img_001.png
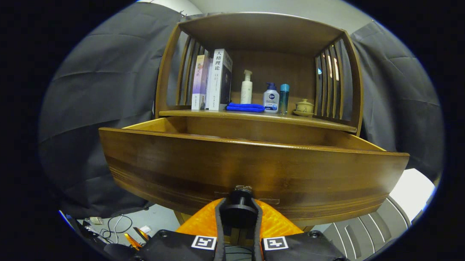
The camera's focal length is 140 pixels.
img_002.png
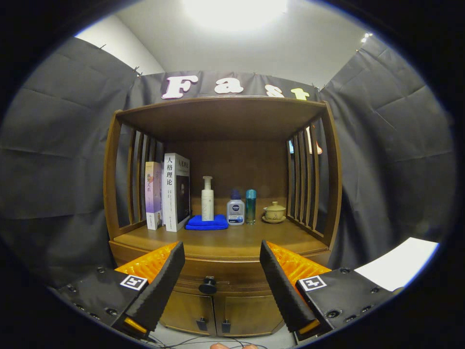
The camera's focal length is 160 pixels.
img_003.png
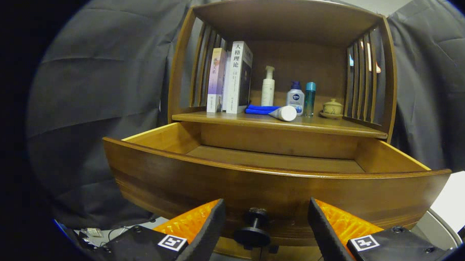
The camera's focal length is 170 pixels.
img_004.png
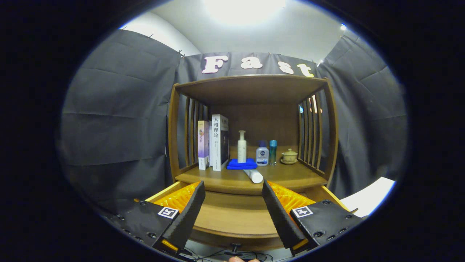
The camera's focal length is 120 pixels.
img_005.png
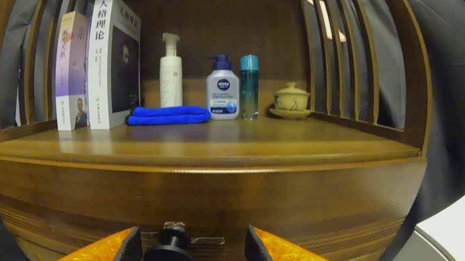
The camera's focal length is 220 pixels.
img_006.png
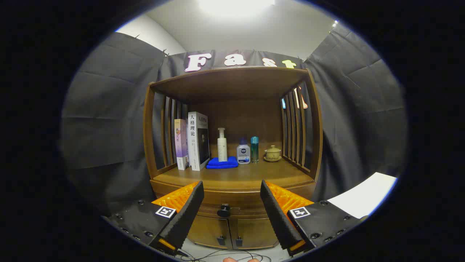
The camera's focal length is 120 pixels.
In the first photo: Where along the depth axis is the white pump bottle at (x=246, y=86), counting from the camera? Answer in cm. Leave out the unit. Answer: 52.9
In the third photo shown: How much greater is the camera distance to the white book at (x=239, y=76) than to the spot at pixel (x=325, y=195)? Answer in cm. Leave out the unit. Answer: 35.6
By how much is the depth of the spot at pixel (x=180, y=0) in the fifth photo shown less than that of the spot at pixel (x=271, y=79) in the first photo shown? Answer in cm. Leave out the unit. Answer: 14.8
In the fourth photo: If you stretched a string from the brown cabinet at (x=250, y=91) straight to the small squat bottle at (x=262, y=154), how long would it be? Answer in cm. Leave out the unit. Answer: 32.8
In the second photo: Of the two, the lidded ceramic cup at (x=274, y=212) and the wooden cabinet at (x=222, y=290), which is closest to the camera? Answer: wooden cabinet
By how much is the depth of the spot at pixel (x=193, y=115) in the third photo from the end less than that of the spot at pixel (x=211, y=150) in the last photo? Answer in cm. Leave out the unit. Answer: 12.0
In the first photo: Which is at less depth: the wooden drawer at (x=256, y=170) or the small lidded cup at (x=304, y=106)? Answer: wooden drawer
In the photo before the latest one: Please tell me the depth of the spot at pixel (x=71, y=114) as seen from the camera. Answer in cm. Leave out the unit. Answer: 27.3
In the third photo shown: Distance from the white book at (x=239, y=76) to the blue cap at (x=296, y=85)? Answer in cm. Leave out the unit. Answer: 20.1
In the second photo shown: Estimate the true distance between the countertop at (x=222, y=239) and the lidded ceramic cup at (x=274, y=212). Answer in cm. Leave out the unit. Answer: 22.7
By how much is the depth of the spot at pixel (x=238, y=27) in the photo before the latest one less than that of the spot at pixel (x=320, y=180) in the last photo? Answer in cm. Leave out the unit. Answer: 32.5
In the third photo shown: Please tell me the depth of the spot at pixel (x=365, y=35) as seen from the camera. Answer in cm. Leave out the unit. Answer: 33.4
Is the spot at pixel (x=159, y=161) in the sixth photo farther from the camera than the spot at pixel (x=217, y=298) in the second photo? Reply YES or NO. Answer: YES
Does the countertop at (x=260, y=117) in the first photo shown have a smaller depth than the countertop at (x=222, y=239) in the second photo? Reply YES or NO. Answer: YES
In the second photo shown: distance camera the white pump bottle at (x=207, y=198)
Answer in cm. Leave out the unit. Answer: 53.0
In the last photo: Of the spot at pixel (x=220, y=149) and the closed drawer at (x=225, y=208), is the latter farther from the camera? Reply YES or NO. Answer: NO
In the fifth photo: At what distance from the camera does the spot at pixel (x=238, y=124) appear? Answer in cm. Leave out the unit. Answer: 33.8
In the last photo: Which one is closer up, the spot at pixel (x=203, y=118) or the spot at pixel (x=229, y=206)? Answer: spot at pixel (x=229, y=206)
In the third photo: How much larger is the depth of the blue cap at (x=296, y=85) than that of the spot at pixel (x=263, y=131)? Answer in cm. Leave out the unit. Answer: 7.3
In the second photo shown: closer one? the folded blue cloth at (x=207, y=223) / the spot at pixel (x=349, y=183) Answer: folded blue cloth at (x=207, y=223)
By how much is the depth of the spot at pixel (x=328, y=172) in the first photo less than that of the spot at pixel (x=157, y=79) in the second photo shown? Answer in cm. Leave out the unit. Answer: 96.0
